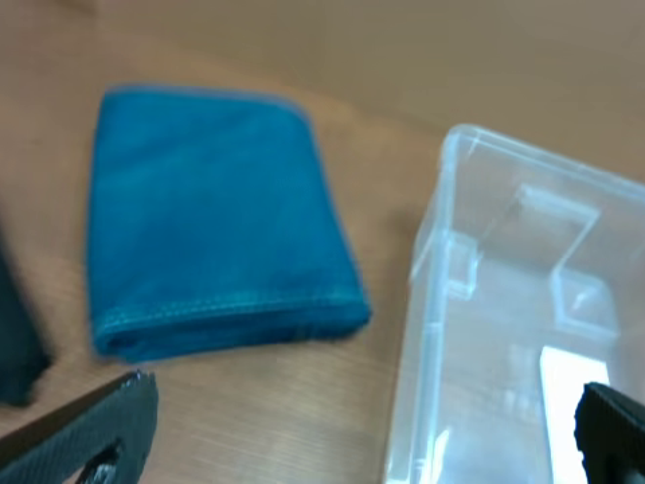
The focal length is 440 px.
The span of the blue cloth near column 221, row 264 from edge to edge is 0.206 m.
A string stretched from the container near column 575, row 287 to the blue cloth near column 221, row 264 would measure 0.400 m.
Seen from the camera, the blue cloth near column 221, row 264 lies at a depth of 0.347 m.
